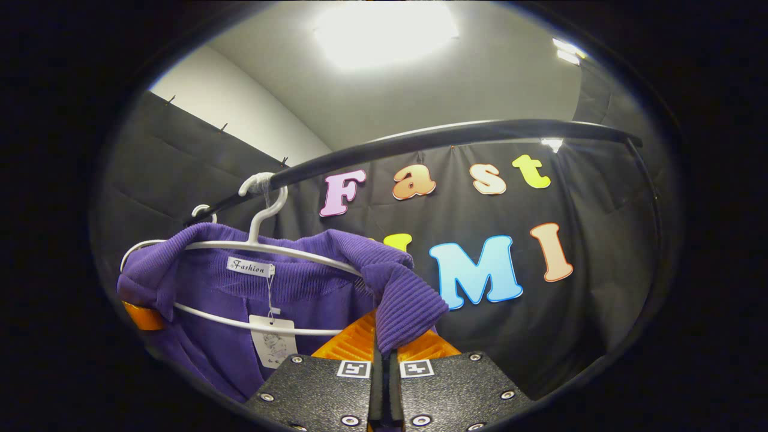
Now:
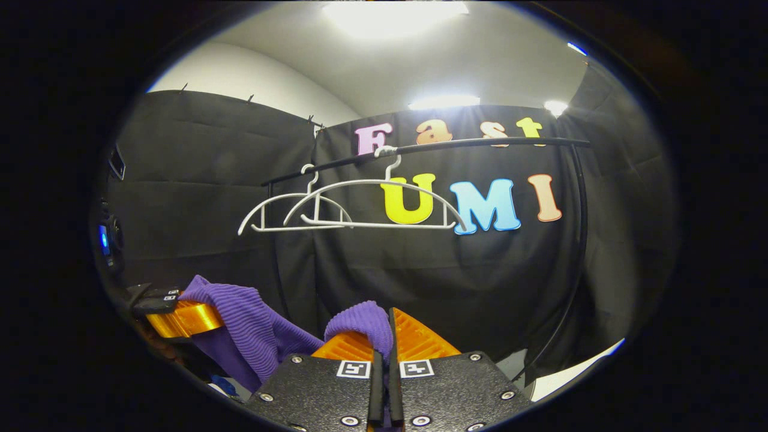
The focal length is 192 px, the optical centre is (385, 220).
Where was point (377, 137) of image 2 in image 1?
[348, 187]
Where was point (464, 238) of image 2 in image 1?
[446, 316]
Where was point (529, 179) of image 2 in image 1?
[532, 231]
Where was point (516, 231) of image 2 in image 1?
[517, 300]
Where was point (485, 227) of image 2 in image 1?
[475, 299]
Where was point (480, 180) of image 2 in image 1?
[469, 240]
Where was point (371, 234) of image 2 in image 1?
hidden
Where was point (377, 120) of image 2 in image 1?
[351, 167]
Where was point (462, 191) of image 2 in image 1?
[446, 256]
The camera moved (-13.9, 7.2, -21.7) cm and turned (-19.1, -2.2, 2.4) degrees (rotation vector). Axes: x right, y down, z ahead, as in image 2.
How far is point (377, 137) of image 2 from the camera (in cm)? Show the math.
In image 1: (348, 187)
Lens distortion: too large to triangulate
Estimated depth ≈ 117.4 cm
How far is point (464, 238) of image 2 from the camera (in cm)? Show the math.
In image 1: (446, 316)
Lens distortion: too large to triangulate
Estimated depth ≈ 88.8 cm
